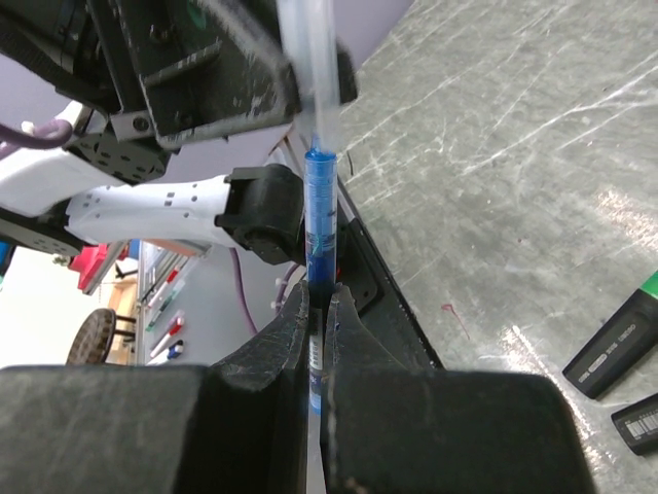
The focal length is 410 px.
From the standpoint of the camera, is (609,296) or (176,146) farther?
(609,296)

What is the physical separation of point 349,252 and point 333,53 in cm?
37.8

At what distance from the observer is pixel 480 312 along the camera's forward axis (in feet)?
1.10

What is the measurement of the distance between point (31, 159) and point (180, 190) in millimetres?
124

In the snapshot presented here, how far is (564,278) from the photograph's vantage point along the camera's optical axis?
297 mm

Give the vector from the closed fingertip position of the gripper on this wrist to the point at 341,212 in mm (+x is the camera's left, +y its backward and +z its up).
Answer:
(-12, -362, 59)

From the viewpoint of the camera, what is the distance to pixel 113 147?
27.0cm

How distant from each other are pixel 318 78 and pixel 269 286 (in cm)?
49.4

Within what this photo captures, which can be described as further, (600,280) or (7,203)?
(7,203)

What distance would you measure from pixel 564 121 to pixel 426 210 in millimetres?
145

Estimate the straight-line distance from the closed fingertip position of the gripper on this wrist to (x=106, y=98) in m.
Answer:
0.19

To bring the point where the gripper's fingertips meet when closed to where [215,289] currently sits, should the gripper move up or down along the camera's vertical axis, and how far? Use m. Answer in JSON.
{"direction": "down", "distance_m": 0.057}

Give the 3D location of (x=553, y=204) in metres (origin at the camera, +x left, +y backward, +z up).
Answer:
(-0.175, -0.323, 0.033)

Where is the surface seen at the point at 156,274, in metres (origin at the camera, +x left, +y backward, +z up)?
(0.409, -0.912, -0.066)

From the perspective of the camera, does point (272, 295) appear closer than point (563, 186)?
No

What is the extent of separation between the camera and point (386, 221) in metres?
0.45

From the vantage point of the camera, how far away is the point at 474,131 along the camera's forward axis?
0.41 meters

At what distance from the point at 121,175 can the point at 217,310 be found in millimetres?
386

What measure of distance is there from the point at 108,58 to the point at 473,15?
452 millimetres

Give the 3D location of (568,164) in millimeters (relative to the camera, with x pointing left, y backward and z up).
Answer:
(-189, -327, 66)

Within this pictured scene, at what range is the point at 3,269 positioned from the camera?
7.575 feet

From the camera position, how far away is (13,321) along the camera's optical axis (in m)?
2.19

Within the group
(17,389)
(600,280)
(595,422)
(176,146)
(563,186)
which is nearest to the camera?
(17,389)

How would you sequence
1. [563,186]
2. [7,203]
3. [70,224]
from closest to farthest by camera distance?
[563,186] < [7,203] < [70,224]

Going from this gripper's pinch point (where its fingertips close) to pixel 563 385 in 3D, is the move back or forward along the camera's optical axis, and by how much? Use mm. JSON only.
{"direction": "forward", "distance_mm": 123}

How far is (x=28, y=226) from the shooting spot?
1.329ft

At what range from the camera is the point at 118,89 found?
156mm
